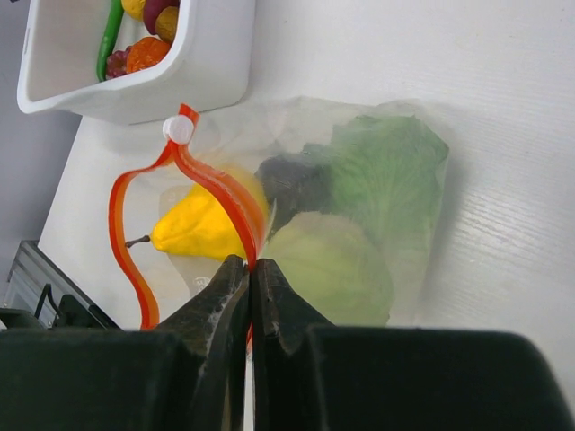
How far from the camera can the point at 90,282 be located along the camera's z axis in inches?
23.74

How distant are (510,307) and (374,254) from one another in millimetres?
116

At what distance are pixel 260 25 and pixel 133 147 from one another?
0.869 ft

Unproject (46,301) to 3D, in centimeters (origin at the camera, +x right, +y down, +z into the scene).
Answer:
(-42.1, 15.0, 64.2)

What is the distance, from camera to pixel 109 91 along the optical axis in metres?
0.396

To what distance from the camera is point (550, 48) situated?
33.8cm

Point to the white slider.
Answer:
(178, 130)

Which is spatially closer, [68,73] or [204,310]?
[204,310]

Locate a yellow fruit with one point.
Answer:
(199,229)

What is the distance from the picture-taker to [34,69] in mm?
499

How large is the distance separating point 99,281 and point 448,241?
19.92 inches

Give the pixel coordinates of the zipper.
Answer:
(190, 166)

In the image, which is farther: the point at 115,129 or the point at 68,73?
the point at 115,129

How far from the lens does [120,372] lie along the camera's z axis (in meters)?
0.032

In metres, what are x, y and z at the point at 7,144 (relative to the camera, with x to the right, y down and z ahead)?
(-0.487, -0.124, 0.632)

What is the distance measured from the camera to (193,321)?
0.082 meters

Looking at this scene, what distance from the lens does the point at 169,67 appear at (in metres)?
0.356

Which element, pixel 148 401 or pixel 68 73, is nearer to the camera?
pixel 148 401

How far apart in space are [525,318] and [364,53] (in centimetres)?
29.3

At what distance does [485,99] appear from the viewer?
0.357 m
